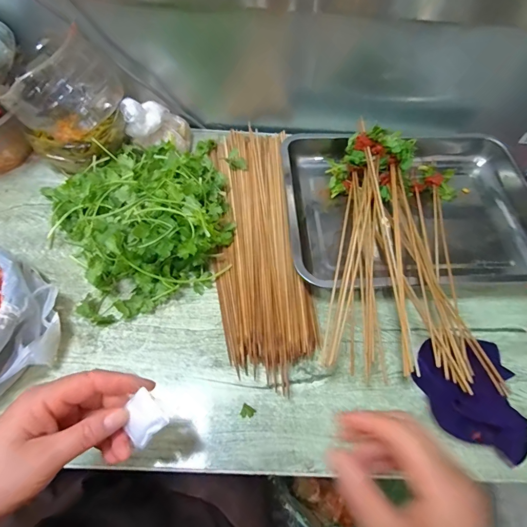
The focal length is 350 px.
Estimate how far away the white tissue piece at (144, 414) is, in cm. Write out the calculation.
Edges: (128, 437), (163, 402)
Real size ≈ 3.8 cm
Size in the image = √((163 − 128)² + (437 − 402)²) = 49 px
Depth = focal length × real size / size in the image = 350 × 3.8 / 49 = 27.1 cm
